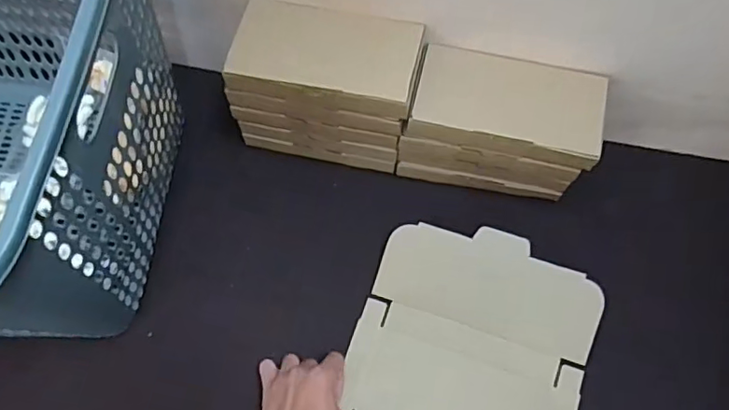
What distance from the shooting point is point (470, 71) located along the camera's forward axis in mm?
635

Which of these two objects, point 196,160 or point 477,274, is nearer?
point 477,274

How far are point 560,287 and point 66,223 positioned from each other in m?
0.51

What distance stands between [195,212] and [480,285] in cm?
38.3

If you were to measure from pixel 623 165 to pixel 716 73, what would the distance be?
0.15m

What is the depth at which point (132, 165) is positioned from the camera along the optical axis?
1.725 feet

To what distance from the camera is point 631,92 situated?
0.65 meters

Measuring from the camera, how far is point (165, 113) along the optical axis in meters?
0.63

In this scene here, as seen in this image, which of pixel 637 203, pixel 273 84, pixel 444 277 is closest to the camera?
pixel 273 84

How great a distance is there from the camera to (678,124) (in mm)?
696

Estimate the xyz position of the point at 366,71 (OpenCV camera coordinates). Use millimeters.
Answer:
(1, -140, 596)

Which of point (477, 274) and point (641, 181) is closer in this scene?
point (477, 274)

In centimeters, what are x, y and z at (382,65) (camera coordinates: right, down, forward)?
(1.8, -14.6, 59.9)

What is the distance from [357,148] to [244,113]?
0.14m

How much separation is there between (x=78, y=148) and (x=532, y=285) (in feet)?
1.59

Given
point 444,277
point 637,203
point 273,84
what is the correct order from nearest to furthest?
point 273,84
point 444,277
point 637,203

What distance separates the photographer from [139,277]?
62.9 centimetres

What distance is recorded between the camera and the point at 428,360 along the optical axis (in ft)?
2.10

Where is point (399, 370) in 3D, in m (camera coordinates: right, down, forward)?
(0.039, 0.192, 0.636)

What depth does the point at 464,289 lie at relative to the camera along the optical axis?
64.9 centimetres

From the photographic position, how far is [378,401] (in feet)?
2.04

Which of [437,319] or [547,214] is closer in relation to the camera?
[437,319]

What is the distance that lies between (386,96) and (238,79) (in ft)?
0.53
